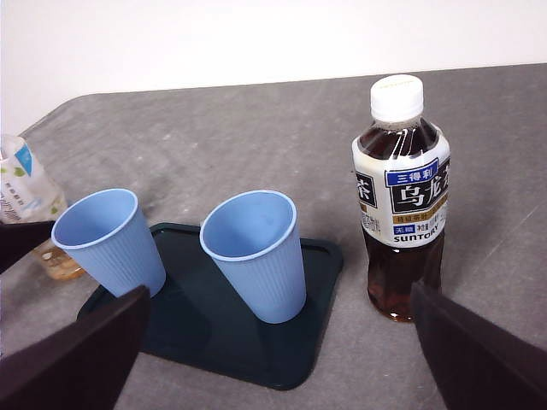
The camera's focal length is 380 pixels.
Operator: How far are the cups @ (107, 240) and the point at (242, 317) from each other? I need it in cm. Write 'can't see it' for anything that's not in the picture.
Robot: 14 cm
